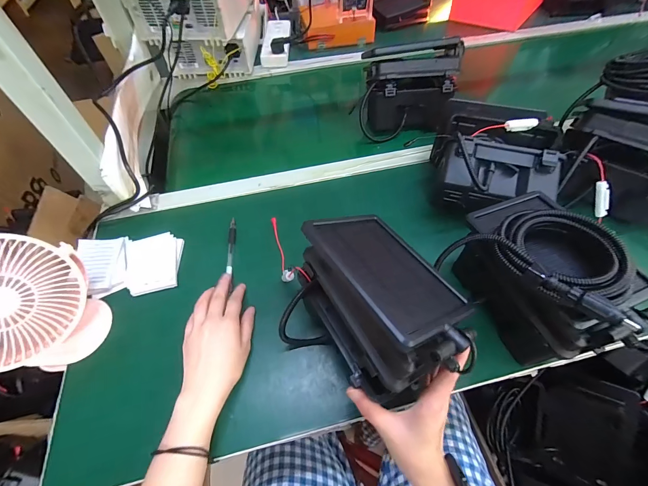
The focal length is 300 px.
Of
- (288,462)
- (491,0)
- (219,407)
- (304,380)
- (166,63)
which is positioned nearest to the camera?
(219,407)

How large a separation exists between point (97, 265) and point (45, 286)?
10.2 cm

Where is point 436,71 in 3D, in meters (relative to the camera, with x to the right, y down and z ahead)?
(0.216, -0.328, 0.577)

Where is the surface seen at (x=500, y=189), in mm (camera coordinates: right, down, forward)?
(273, -83, 468)

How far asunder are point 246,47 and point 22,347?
742 mm

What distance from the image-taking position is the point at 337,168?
1.955ft

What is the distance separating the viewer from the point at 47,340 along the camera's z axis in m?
0.361

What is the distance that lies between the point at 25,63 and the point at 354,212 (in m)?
0.489

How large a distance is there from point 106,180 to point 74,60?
1.721 meters

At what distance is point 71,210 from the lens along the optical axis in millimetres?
913

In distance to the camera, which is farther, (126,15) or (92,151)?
(126,15)

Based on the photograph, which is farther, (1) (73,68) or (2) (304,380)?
(1) (73,68)

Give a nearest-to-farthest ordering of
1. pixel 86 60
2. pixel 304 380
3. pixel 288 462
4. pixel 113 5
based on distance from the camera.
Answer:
pixel 304 380 < pixel 288 462 < pixel 113 5 < pixel 86 60

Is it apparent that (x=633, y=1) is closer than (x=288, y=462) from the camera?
No

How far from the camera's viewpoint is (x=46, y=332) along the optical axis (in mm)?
362

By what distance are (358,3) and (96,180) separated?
81.6 cm

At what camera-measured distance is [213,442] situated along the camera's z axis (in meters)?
0.342

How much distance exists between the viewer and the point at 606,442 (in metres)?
0.505

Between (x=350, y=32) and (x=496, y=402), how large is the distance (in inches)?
39.15

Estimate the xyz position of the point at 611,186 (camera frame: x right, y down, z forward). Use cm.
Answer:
(44.3, -8.8, 46.5)

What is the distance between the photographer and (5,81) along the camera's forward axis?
34.2 centimetres

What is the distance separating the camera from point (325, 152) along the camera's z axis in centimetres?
96.7

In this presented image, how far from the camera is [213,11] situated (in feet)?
2.156
